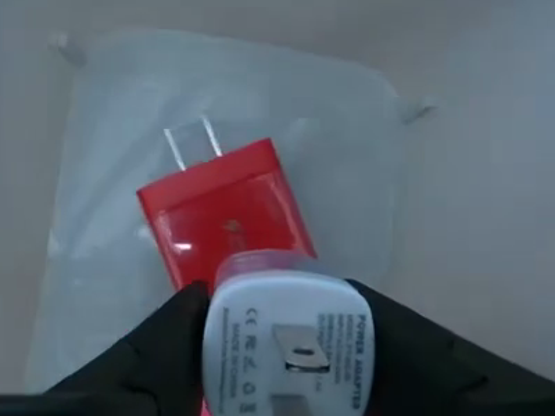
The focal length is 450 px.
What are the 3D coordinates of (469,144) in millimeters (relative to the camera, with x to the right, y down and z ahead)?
(54, -18, 135)

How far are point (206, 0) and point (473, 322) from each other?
12.2 cm

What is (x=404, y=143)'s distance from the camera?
0.17m

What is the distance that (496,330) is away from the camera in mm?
113

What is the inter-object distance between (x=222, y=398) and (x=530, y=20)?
4.33 inches

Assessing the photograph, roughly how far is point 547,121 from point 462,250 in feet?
0.13

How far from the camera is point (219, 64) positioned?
0.17 m

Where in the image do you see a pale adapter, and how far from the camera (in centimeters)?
[287,358], 7.2 centimeters

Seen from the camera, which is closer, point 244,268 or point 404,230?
point 244,268

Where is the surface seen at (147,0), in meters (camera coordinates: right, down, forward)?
(-0.042, -0.067, 0.142)

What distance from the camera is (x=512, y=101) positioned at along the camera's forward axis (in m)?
0.12

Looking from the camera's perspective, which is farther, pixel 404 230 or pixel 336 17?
pixel 404 230

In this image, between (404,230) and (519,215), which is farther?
(404,230)

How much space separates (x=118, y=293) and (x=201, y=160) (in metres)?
0.06

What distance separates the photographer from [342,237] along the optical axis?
169 millimetres

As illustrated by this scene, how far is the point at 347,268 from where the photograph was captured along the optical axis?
16.9 cm

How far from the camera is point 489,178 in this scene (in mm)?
125

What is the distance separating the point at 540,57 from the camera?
0.11m
